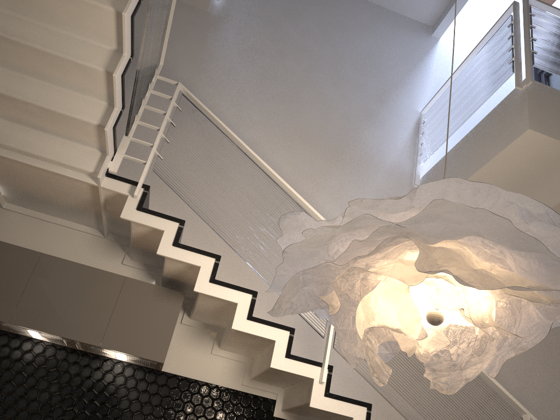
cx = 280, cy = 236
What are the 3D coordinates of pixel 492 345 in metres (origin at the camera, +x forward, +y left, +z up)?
(1.57, -0.69, -0.35)

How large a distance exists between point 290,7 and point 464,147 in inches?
107

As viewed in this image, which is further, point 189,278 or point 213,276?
point 189,278

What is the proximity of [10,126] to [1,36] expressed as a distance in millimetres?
610

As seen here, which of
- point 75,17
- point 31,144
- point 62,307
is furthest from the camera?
point 62,307

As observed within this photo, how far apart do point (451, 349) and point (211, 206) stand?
204 centimetres

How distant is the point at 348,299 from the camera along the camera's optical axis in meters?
1.67

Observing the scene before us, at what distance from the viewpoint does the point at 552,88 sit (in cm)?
378

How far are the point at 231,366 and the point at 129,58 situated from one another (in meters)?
2.35

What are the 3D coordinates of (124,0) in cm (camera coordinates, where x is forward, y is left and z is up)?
(264, 84, 129)

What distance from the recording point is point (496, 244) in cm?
135

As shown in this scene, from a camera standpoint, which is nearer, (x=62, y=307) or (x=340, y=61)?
(x=62, y=307)

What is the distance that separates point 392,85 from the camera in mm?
5587

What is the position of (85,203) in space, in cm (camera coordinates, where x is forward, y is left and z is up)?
(356, 143, 25)

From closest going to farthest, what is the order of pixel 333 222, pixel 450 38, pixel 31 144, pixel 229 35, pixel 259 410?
pixel 333 222 → pixel 31 144 → pixel 259 410 → pixel 229 35 → pixel 450 38

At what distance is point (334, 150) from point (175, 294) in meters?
2.34

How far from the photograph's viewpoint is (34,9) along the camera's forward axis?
270cm

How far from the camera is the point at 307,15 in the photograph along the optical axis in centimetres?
567

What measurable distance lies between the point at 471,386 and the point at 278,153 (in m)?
2.71

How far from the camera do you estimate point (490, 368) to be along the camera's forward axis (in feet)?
4.90

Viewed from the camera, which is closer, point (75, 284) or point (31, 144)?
point (31, 144)

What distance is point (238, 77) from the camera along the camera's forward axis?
5.01 metres

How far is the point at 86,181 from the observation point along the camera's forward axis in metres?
3.17
